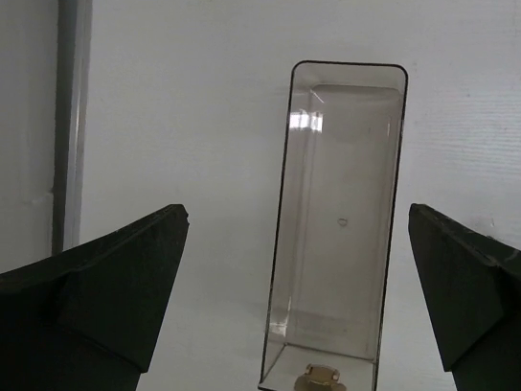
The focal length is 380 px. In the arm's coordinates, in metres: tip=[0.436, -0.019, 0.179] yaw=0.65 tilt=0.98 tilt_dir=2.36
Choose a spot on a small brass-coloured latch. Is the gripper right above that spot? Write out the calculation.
Small brass-coloured latch: pixel (320, 379)
Spot straight below the gripper: (342, 206)
Gap right in the image ≈ -0.014 m
Gap up in the image ≈ -0.126 m
Image right, in the arm's axes = (cos(yaw), sin(yaw)) = (cos(0.65), sin(0.65)) = (0.796, 0.605)
Image up, in the arm's axes = (-sin(yaw), cos(yaw)) = (-0.605, 0.796)
Move = gap right * image right + gap up * image up = -0.014 * (0.796, 0.605) + (-0.126) * (-0.605, 0.796) = (0.065, -0.109) m
New position = tip + move = (0.436, -0.019) + (0.065, -0.109) = (0.501, -0.128) m
Distance to move = sqrt(0.065^2 + (-0.109)^2) = 0.127 m
Lined up (within 0.02 m)? 0.127 >= 0.02, so no
